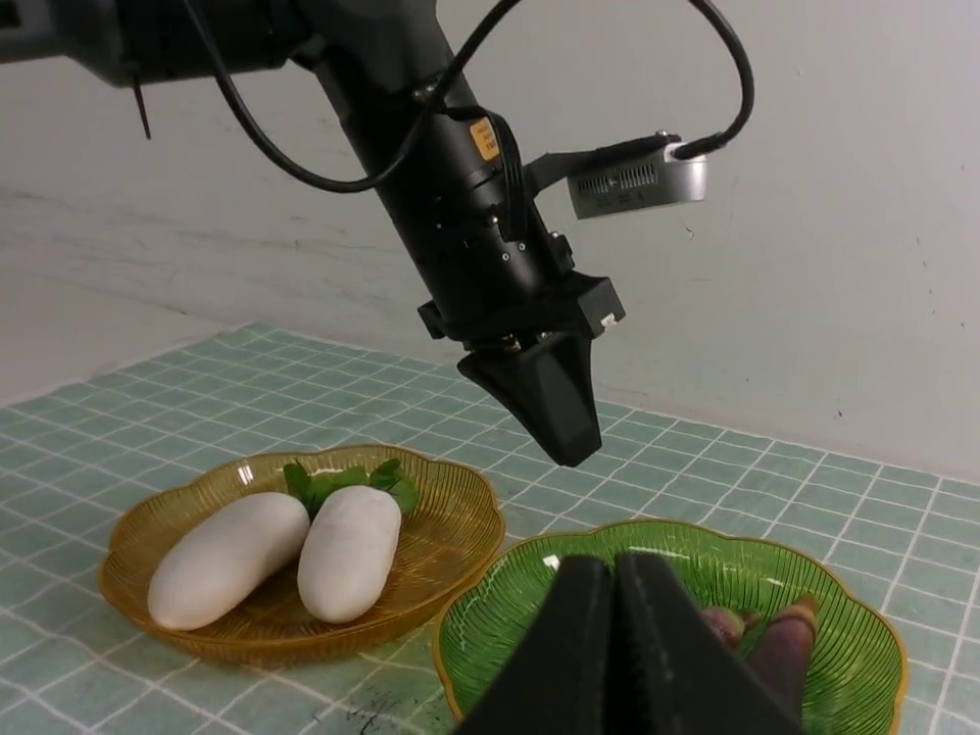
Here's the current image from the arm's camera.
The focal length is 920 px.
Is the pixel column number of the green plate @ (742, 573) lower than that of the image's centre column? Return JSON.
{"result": "no"}
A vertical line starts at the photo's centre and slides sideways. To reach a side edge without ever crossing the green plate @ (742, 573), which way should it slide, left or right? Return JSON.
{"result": "left"}
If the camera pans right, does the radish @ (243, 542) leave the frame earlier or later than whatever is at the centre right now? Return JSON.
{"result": "earlier"}
